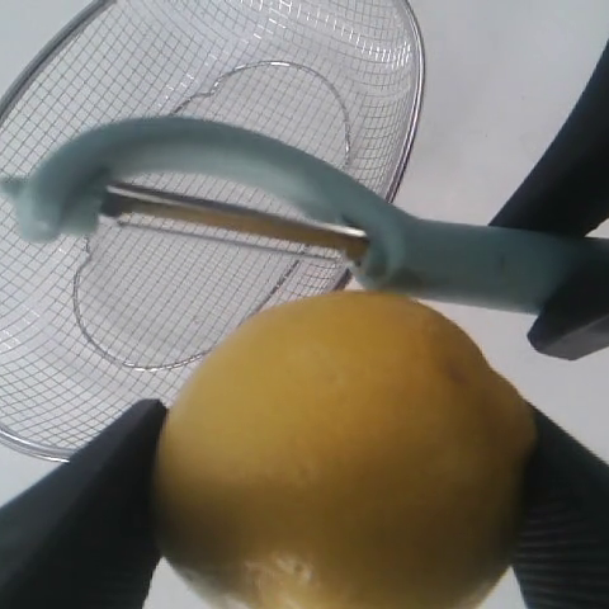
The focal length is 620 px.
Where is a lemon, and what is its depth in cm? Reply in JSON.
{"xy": [343, 456], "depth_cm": 9.0}
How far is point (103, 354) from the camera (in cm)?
36.1
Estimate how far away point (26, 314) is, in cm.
36.7
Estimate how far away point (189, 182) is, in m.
0.381
